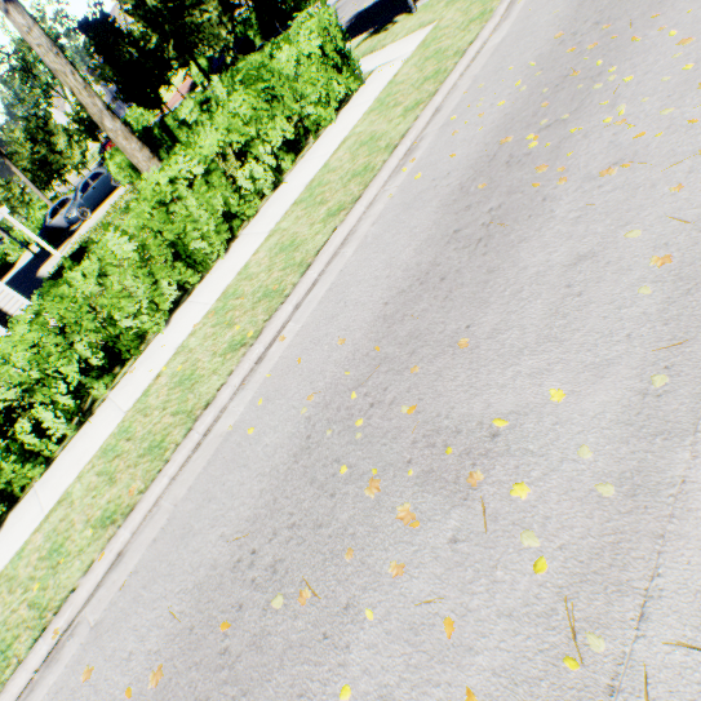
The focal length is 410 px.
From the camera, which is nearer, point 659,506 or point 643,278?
point 659,506

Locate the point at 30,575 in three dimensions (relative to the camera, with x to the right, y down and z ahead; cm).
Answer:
(-411, 288, 510)

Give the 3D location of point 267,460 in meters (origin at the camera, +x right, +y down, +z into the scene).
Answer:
(-0.87, 1.14, 4.25)

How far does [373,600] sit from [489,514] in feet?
3.29

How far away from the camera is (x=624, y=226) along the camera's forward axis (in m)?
3.66

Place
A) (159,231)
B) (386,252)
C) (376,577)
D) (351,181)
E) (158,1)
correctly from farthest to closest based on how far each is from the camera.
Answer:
(158,1)
(159,231)
(351,181)
(386,252)
(376,577)

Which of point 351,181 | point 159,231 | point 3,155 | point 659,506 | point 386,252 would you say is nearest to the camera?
point 659,506

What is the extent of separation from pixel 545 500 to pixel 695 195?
110 inches

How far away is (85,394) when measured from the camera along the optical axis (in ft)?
24.7

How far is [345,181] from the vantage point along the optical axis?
23.4ft

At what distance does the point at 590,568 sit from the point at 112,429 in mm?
6405

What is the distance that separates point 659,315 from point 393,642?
113 inches

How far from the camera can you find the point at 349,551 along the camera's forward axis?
3.18 meters

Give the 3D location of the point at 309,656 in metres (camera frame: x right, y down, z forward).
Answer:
(-0.30, 2.14, 2.87)

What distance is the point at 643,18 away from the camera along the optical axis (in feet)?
17.8

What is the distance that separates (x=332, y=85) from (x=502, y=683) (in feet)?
34.8

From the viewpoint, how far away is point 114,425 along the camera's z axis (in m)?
6.35

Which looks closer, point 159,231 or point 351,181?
point 351,181

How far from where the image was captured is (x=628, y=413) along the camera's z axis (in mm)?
2764

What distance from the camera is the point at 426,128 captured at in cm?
694

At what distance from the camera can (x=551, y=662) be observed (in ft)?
7.32

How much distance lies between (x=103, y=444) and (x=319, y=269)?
422cm
